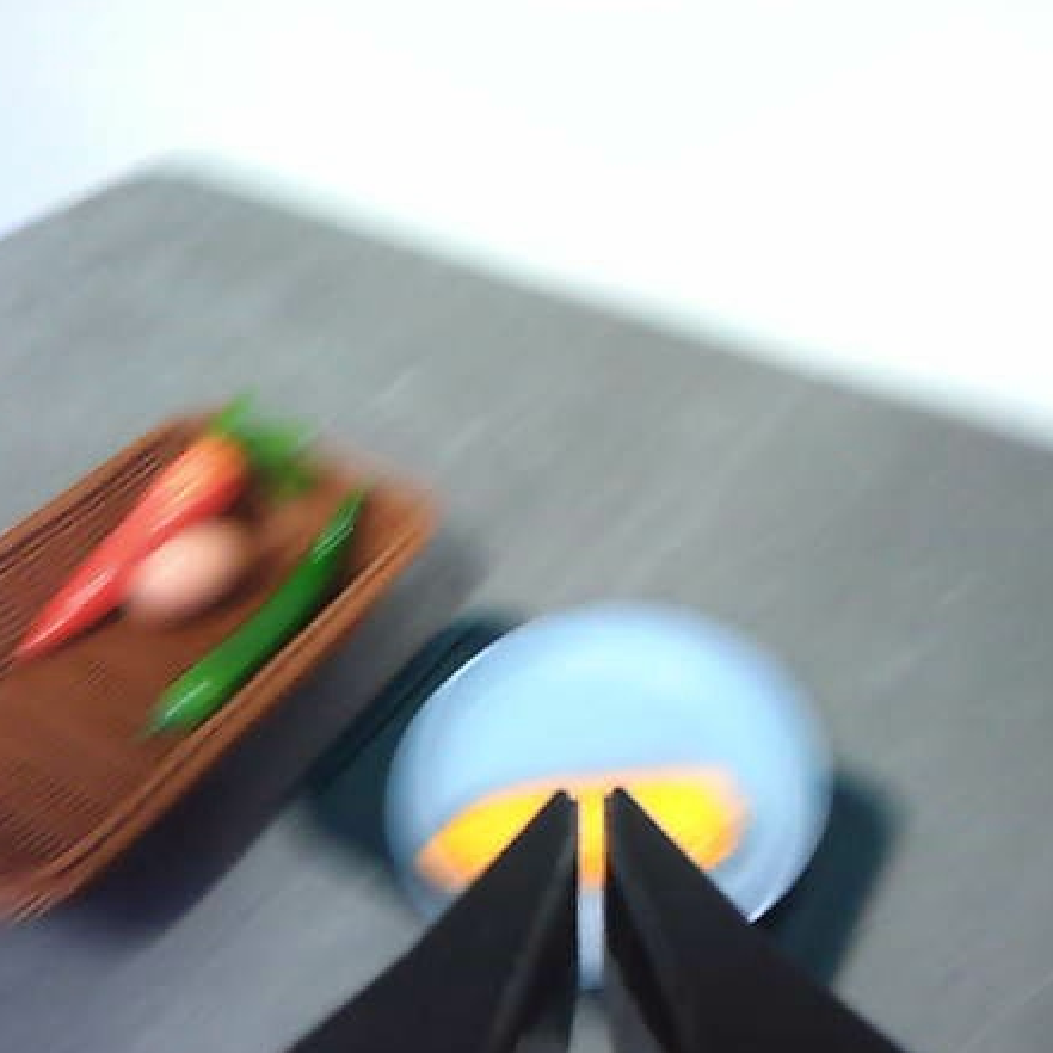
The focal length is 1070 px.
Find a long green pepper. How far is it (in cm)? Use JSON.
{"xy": [223, 672], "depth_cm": 52.6}
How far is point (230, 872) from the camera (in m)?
0.50
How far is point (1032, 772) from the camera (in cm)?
55.6
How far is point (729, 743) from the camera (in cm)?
54.7
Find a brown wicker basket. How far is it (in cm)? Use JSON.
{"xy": [1, 779], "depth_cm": 51.6}
